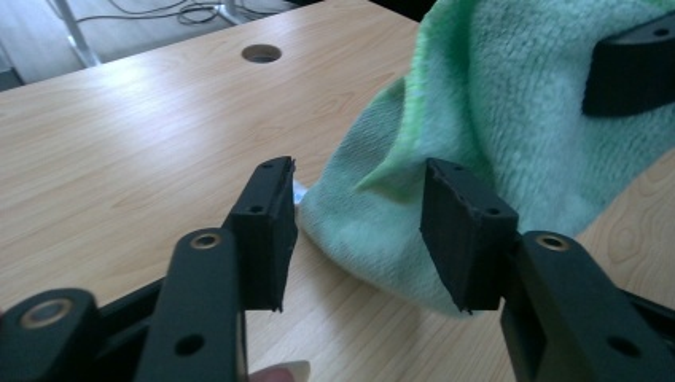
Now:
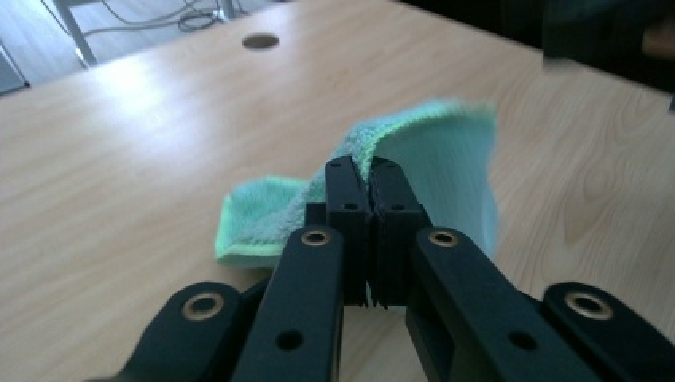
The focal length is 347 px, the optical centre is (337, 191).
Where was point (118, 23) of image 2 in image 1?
[115, 10]
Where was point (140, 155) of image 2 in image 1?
[118, 179]
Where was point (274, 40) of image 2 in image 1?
[276, 52]
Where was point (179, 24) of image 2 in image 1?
[178, 16]
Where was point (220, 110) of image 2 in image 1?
[213, 130]
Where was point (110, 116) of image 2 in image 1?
[88, 130]
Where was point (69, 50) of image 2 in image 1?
[61, 35]
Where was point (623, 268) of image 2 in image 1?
hidden
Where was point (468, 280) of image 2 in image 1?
on the gripper
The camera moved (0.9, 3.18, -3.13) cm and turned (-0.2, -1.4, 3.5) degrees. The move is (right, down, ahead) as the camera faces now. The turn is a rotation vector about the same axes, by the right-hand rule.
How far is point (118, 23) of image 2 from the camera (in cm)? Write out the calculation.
In image 1: (115, 10)
Lens distortion: small
Without the rotation = (115, 10) rotated by (0.2, 1.4, -3.5) degrees = (116, 25)
Disparity in x = 116 - 118 = -2 px, too small to triangulate
Estimated depth: about 186.9 cm
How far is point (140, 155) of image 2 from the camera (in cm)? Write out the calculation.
In image 1: (118, 179)
Lens distortion: small
Without the rotation = (118, 179) rotated by (0.2, 1.4, -3.5) degrees = (129, 191)
Disparity in y = 191 - 155 = 36 px
Pixels from centre = 191 - 191 = 0 px
Depth = (focal length * move down - pixels from centre * move ahead) / disparity = (347 * 3.18 - 0 * (-3.13)) / 36 = (1103.46 - 0) / 36 = 1103.46 / 36 = 30.7 cm
